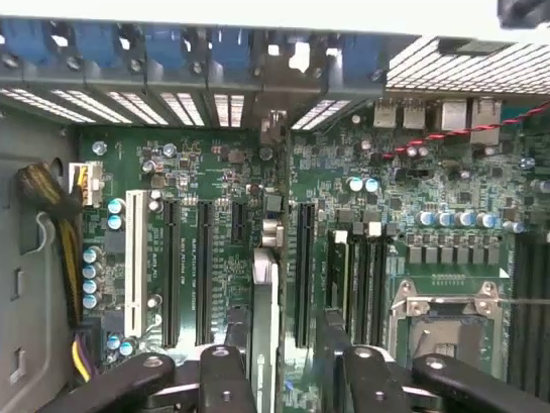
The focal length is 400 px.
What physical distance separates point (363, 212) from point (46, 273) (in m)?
0.183

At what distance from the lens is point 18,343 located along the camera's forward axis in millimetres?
181

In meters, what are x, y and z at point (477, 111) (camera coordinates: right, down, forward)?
(0.114, -0.053, 0.225)

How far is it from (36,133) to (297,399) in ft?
0.709

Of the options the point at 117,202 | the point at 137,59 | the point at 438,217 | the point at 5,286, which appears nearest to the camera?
the point at 137,59

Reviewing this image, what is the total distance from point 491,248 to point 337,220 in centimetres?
10.2

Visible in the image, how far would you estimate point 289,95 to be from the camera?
0.469 feet

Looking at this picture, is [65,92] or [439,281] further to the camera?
[439,281]

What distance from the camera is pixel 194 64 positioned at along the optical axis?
131 mm

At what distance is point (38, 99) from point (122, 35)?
5.7 centimetres

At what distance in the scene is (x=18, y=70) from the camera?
12.5 centimetres

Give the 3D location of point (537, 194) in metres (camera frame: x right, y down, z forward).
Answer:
(0.171, -0.008, 0.263)

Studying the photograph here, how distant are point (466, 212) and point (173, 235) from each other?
0.185 m

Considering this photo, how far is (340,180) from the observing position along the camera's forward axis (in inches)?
9.81

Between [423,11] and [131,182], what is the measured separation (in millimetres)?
188

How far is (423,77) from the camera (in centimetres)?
18.9

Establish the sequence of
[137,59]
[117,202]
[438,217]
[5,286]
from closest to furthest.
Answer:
[137,59] < [5,286] < [117,202] < [438,217]

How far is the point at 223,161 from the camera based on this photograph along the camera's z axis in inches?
9.49

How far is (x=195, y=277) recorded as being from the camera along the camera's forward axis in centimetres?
24.2

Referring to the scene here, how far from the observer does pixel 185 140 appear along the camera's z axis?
0.238 metres

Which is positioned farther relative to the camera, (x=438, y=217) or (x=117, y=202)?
(x=438, y=217)

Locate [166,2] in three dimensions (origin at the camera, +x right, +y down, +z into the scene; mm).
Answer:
(-25, -47, 90)
